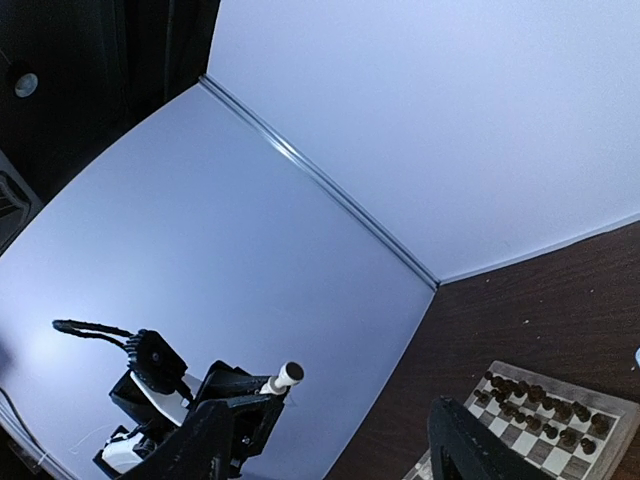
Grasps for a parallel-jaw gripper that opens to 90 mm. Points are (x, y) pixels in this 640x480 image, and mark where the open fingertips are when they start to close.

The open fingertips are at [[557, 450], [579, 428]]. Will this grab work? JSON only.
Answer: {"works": true}

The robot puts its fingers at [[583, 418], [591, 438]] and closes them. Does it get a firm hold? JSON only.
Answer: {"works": false, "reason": "misses"}

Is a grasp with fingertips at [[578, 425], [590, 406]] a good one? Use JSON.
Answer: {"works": true}

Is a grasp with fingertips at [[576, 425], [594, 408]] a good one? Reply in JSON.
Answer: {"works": true}

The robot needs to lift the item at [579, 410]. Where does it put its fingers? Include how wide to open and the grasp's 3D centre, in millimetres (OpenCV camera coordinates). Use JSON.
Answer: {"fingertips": [[570, 427], [595, 401]], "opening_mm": 44, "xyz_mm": [312, 214, 287]}

